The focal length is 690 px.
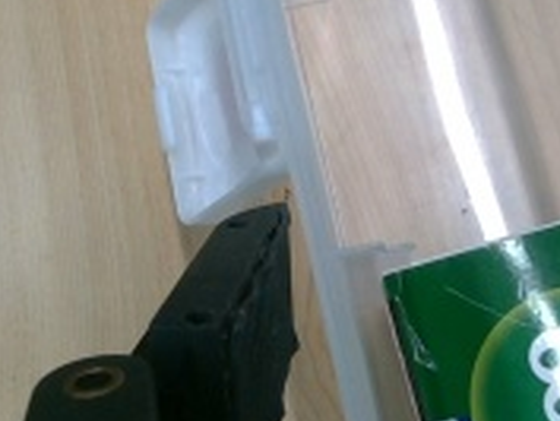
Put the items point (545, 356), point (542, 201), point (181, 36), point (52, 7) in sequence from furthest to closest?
point (52, 7) → point (542, 201) → point (181, 36) → point (545, 356)

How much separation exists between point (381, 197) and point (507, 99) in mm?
63

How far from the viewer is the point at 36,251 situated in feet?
0.864

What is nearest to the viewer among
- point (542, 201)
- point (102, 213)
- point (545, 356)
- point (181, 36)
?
point (545, 356)

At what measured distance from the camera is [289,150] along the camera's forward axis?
162 millimetres

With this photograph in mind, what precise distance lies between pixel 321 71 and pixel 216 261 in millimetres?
191

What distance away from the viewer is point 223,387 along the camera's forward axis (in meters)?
0.074

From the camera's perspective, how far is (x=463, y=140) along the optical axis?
0.831ft

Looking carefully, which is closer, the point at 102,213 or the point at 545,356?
the point at 545,356

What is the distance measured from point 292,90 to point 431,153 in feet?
0.340

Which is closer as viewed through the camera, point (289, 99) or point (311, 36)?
point (289, 99)

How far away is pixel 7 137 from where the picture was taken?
0.275 meters

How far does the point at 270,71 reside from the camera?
0.540ft

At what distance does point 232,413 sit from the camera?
2.94 inches

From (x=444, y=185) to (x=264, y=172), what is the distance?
101 mm

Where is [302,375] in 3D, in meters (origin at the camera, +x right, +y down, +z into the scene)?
(0.008, 0.057, 0.241)

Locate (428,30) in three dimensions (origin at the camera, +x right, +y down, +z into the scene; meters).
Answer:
(0.059, -0.071, 0.266)

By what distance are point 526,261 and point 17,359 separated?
17.9 cm

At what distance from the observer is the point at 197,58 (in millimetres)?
205

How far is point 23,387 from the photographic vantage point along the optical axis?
25.2cm

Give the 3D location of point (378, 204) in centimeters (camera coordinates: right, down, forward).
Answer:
(3.7, -0.2, 25.2)

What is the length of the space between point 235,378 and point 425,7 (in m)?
0.226

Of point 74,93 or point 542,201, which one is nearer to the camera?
point 542,201
